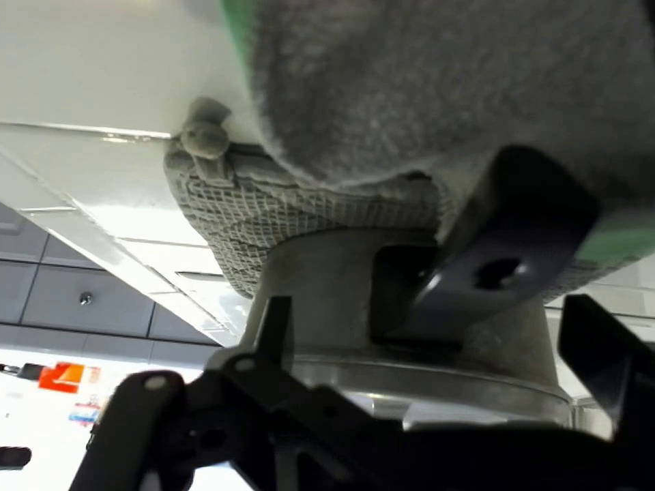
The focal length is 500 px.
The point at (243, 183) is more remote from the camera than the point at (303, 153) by 80 millimetres.
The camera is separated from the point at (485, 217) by 95 millimetres.
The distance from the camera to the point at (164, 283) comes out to 370 millimetres.
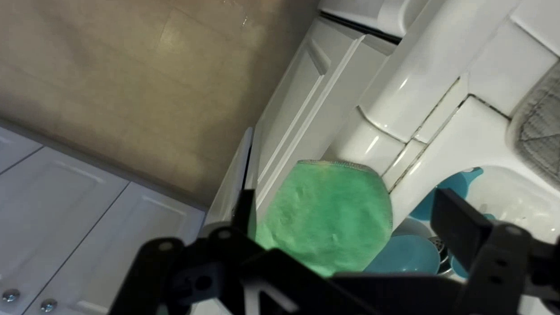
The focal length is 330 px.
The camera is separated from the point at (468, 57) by 255 millimetres.
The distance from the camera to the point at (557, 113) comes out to 263 millimetres.
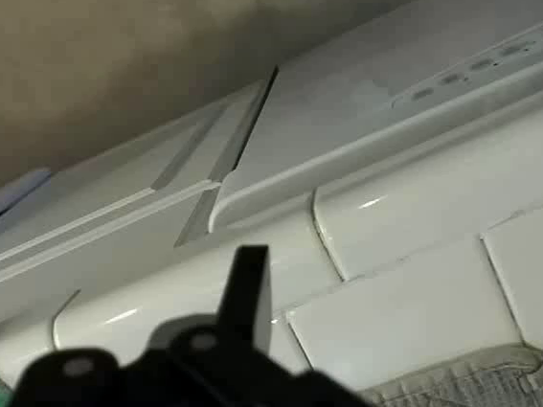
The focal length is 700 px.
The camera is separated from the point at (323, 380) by 98 millimetres.
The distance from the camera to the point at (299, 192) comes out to 399 millimetres.
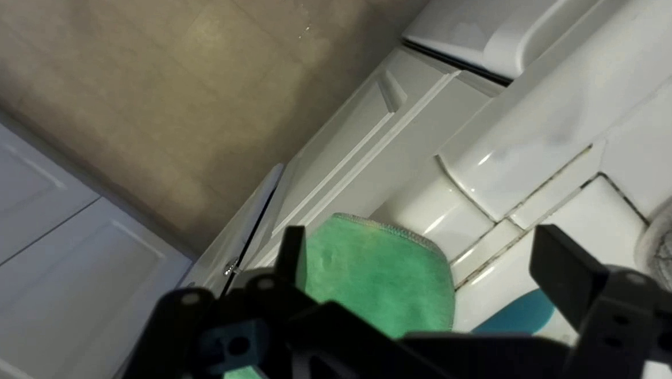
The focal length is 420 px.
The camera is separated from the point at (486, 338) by 95 millimetres.
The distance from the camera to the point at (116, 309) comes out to 934 millimetres.
